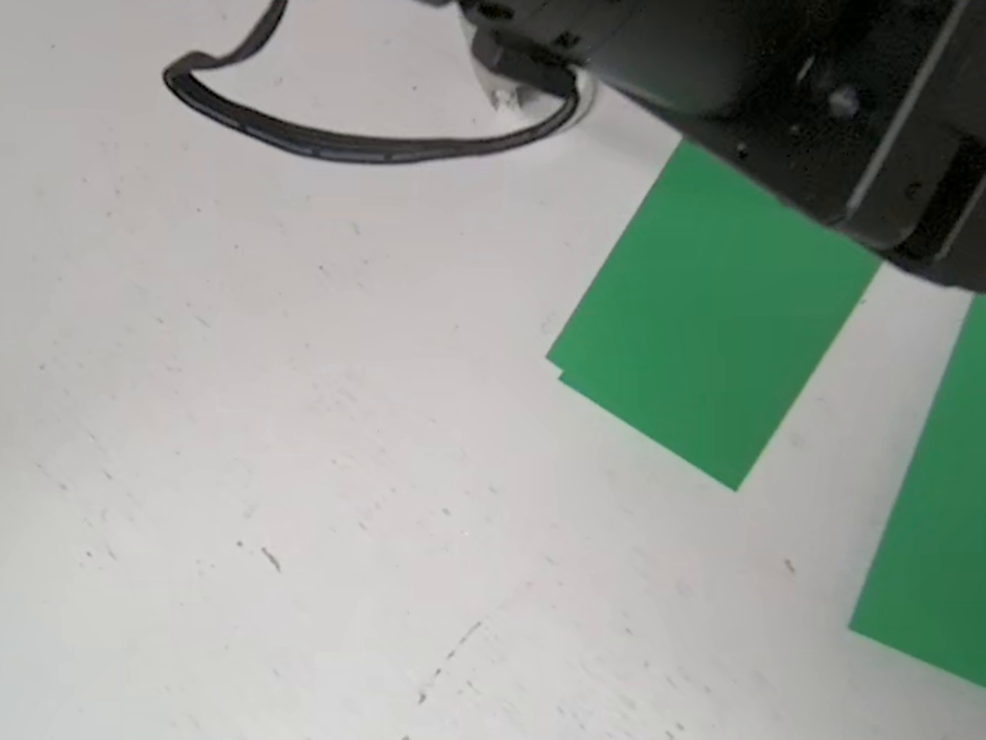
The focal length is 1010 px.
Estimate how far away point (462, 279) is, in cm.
31.5
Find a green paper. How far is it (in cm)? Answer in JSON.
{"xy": [723, 294], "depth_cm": 27.6}
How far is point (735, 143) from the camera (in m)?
0.184
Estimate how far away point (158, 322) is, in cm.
36.7
